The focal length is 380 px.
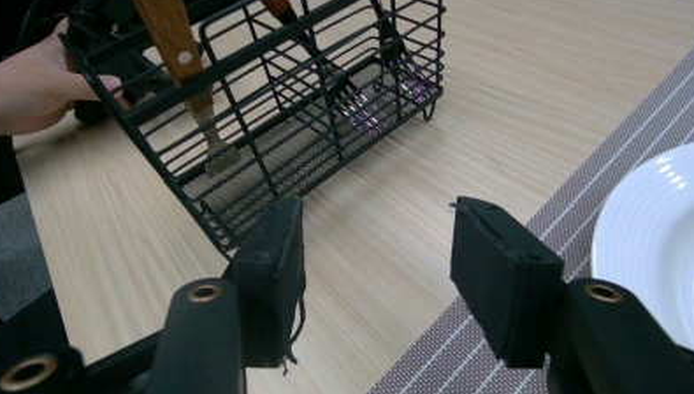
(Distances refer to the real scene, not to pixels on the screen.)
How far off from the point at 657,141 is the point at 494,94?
12.0 centimetres

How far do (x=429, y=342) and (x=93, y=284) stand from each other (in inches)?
9.24

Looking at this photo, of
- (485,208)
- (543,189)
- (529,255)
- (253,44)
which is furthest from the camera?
(543,189)

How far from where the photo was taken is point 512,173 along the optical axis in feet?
0.882

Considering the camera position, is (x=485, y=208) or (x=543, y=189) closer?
(x=485, y=208)

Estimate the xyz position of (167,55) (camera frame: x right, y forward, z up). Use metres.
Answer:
(-0.071, 0.150, 0.056)

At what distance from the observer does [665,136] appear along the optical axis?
265mm

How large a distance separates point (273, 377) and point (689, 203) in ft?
0.788

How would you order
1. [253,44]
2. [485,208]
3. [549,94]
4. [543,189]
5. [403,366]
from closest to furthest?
[485,208] < [253,44] < [403,366] < [543,189] < [549,94]

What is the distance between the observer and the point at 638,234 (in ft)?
0.623

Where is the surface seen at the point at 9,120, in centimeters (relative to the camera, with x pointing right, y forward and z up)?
(-29.9, 33.5, 6.8)

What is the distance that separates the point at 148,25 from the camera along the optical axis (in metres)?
0.138

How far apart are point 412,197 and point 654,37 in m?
0.274

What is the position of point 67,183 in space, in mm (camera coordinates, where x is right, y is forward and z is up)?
(-259, 350, 12)

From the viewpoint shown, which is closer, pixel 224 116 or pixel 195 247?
pixel 224 116

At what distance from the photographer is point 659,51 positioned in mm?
323

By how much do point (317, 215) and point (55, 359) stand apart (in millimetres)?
221

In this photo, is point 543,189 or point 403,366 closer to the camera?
point 403,366

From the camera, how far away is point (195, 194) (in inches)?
12.09

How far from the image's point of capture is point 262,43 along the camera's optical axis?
0.177m

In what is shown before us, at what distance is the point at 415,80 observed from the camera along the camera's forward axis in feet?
0.975

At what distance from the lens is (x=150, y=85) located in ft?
1.112

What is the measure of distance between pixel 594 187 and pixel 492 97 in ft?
0.372
